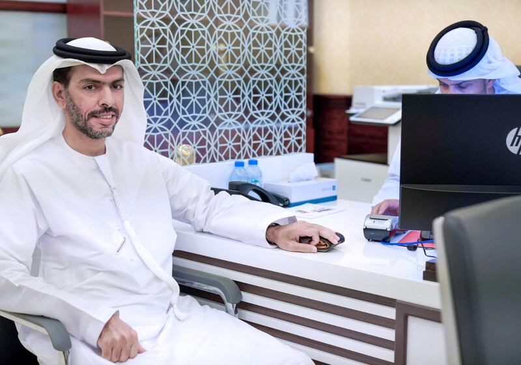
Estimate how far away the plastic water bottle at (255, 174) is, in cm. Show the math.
Endpoints: (251, 158), (257, 185)
Real size ~ 12.4 cm
Size in pixels = sqrt((257 - 251)**2 + (185 - 158)**2) = 28 px
Focal length ~ 630 px
Depth = focal length * real size / size in pixels = 630 * 12.4 / 28 = 279.0 cm
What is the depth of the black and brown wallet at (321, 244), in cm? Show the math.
Endpoints: (300, 242), (344, 237)
Real size ~ 14.2 cm
Size in pixels = sqrt((344 - 300)**2 + (242 - 237)**2) = 44 px
Depth = focal length * real size / size in pixels = 630 * 14.2 / 44 = 203.3 cm
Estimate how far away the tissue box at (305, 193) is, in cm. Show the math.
Endpoints: (265, 189), (337, 182)
Real size ~ 31.8 cm
Size in pixels = sqrt((337 - 265)**2 + (189 - 182)**2) = 72 px
Depth = focal length * real size / size in pixels = 630 * 31.8 / 72 = 278.2 cm
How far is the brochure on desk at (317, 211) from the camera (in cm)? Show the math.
Endpoints: (290, 209), (343, 209)
Real size ~ 22.1 cm
Size in pixels = 343 - 290 = 53 px
Depth = focal length * real size / size in pixels = 630 * 22.1 / 53 = 262.7 cm
